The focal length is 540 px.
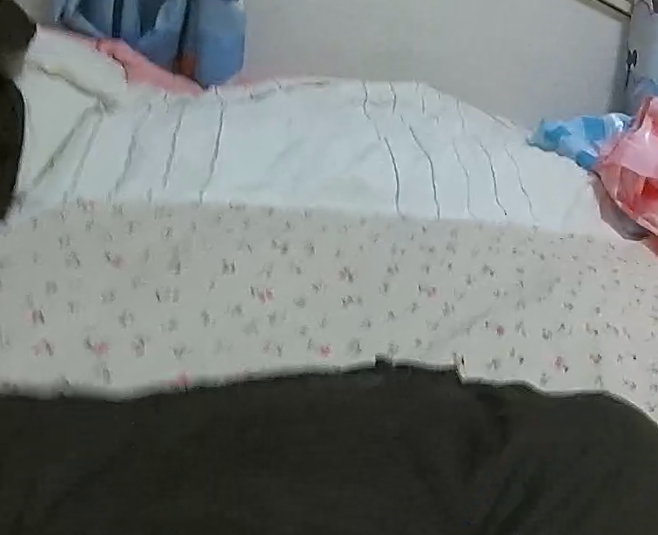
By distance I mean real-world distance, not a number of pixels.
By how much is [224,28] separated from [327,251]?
554 mm

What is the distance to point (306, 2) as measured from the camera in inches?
39.07

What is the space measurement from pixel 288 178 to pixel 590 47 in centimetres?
97.1

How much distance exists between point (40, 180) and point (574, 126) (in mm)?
951

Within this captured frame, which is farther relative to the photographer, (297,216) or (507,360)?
(297,216)

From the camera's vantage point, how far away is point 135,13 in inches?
33.08

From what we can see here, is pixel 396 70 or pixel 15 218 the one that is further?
pixel 396 70

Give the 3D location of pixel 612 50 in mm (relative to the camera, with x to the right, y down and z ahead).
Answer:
(727, -583, 1149)

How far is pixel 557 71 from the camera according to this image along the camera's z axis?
1155 millimetres

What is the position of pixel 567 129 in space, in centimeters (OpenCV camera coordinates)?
(47.5, -29.4, 97.6)

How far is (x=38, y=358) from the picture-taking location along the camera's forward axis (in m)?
0.313

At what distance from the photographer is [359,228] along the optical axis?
23.29 inches

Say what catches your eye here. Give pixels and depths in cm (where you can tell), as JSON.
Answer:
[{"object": "black padded jacket", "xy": [289, 512]}, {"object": "bed", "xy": [219, 286], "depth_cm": 43.7}, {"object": "white striped quilt", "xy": [306, 155], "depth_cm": 70.8}]

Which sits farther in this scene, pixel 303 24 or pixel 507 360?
pixel 303 24

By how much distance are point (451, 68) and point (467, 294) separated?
77.2cm

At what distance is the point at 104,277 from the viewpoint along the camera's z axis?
41.8 centimetres

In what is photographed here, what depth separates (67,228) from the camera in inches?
18.95

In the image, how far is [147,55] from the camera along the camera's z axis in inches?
34.14
